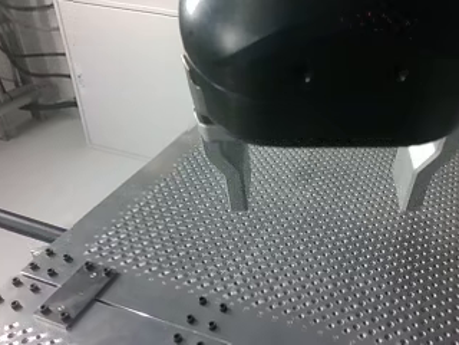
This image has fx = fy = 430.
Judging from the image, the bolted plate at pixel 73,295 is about 10.0 cm long.
